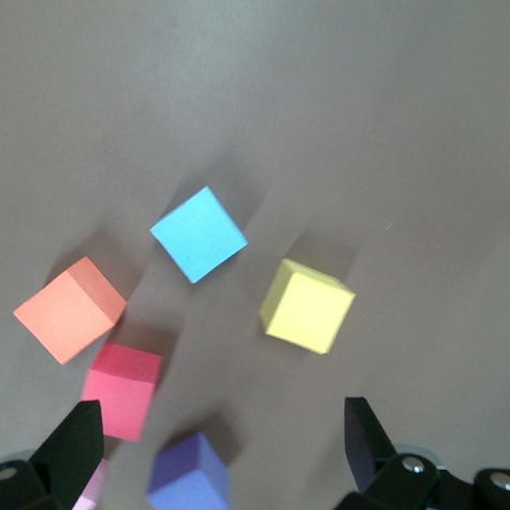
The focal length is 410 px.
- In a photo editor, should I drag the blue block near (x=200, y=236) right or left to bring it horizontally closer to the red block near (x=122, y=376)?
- Left
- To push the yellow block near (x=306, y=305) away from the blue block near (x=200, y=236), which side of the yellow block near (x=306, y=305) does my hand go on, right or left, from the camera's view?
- Left
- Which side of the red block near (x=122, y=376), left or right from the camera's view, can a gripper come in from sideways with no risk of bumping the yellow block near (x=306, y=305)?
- Left
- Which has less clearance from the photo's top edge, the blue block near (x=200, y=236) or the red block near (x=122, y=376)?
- The blue block
